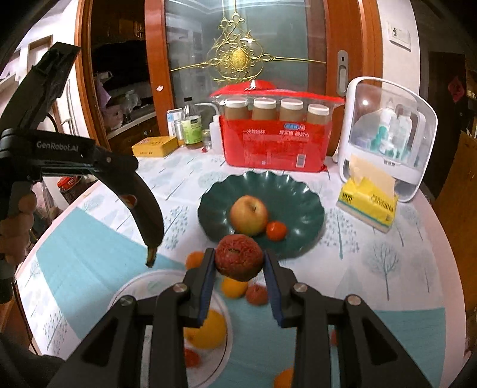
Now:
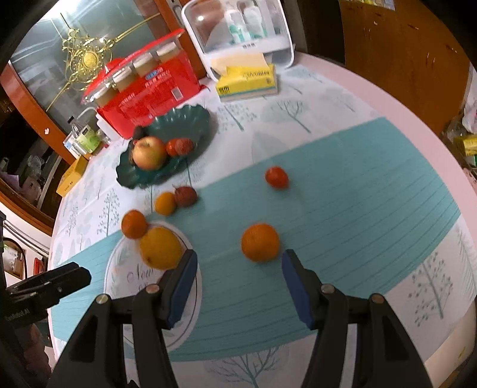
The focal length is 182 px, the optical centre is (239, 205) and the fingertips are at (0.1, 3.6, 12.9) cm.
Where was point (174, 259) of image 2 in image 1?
[212, 344]
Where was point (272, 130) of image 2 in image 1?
[363, 277]
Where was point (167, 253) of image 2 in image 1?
[209, 339]
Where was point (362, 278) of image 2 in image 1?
out of view
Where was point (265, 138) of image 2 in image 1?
[354, 281]
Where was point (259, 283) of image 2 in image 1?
out of view
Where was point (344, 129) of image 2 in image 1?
[411, 311]
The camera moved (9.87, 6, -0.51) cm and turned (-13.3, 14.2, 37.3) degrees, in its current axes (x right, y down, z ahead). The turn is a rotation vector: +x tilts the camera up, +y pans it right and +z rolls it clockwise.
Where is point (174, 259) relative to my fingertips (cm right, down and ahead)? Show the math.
In image 1: (212, 344)
Lens distortion: too large to triangulate
Estimated depth: about 20.1 cm
Right of the camera: about -7.7 cm
Down from the camera: about 6.5 cm
Offset = (right, down, depth) - fingertips = (-7.7, 6.5, 20.1) - (0.1, 3.6, 12.9) = (-7.8, 2.9, 7.2) cm
Would closing now pinch that exact spot? no
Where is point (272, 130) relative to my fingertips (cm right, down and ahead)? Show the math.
In image 1: (363, 277)
Lens distortion: too large to triangulate
Estimated depth: about 28.8 cm
Right of the camera: about 5.8 cm
Down from the camera: about -12.6 cm
Offset = (right, down, depth) - fingertips = (5.8, -12.6, 28.8) - (0.1, 3.6, 12.9) = (5.7, -16.2, 15.9) cm
Would closing now pinch that exact spot? no
